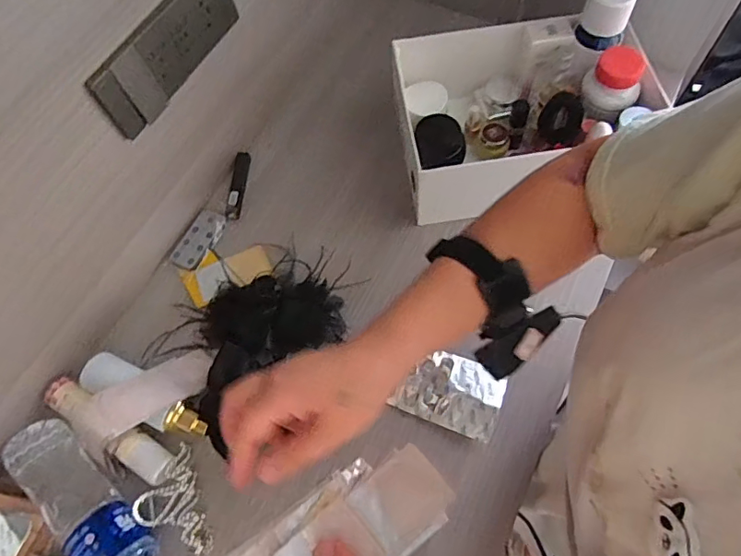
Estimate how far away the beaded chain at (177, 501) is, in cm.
51.0
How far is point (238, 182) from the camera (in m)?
0.685
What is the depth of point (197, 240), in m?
0.655
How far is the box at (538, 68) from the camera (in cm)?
64.0
